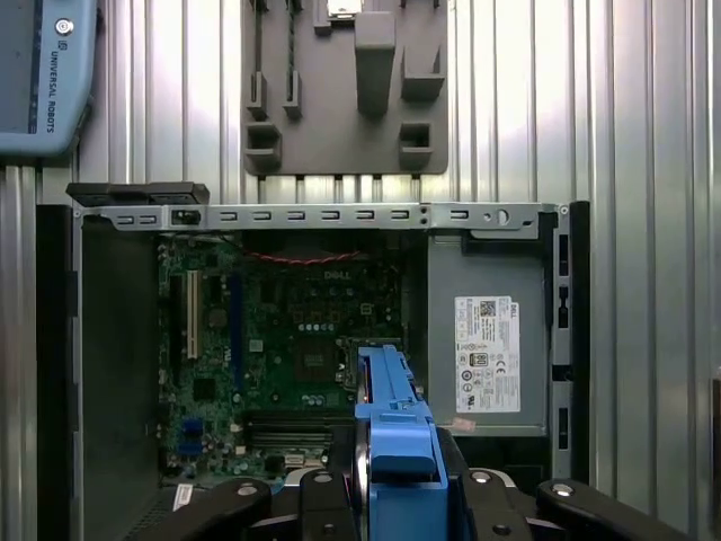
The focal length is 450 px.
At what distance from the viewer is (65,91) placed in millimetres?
430

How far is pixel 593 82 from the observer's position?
0.45 metres

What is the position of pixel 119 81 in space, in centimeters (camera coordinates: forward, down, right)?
(46.5, -20.5, -25.4)

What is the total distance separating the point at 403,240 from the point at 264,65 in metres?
0.23

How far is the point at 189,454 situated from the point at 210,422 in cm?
3.9

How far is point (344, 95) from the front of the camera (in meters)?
0.45

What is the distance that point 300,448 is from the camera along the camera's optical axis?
436 mm

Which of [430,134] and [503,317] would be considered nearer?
[503,317]

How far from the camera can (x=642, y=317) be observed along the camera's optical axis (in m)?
0.45

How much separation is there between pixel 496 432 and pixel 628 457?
254mm

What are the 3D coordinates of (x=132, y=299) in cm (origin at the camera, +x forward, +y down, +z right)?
(38.9, 2.0, -20.0)

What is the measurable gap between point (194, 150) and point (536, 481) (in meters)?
0.43

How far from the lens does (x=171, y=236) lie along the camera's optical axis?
44.0cm

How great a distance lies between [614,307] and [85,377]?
474 millimetres

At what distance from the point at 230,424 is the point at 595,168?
1.480 feet

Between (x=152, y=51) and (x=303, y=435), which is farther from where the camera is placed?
(x=152, y=51)

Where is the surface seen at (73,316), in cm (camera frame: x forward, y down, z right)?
(29.3, 2.6, -19.1)

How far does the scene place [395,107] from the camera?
0.45 meters

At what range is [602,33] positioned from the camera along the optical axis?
454 mm

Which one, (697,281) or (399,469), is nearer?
(399,469)

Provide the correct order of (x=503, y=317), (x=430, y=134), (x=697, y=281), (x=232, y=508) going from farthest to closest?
(x=697, y=281) → (x=430, y=134) → (x=503, y=317) → (x=232, y=508)

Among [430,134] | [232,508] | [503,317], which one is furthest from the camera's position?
[430,134]

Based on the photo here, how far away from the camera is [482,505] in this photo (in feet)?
0.31
